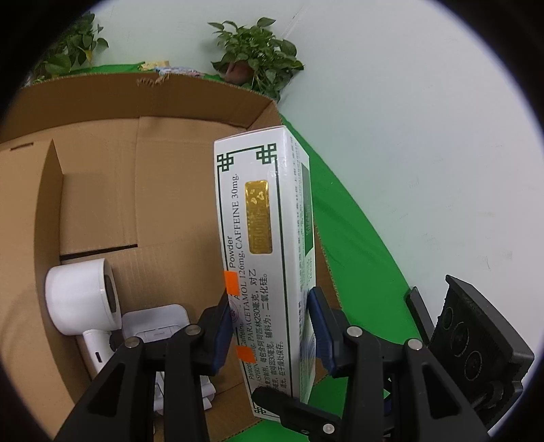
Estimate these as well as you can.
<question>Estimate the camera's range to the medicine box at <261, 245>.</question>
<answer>9.1 centimetres.</answer>
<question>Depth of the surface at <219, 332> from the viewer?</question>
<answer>8.0 centimetres.</answer>
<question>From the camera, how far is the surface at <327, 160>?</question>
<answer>72.7 centimetres.</answer>
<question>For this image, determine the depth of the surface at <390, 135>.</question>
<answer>51.9 centimetres.</answer>
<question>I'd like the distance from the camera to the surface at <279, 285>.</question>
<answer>9.2 centimetres.</answer>
